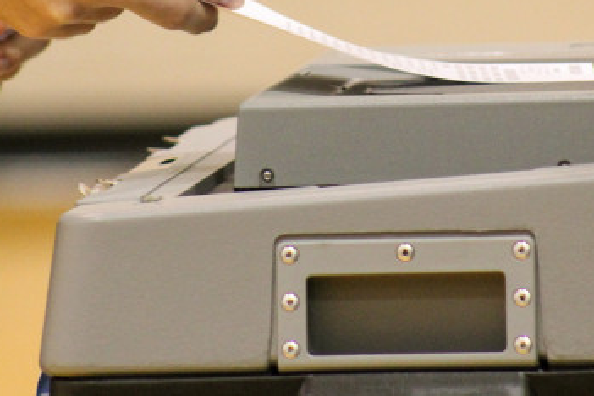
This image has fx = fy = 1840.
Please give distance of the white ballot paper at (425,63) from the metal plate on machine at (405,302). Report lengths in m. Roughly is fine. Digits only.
0.20
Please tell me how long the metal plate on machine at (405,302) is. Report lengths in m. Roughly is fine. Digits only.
0.13
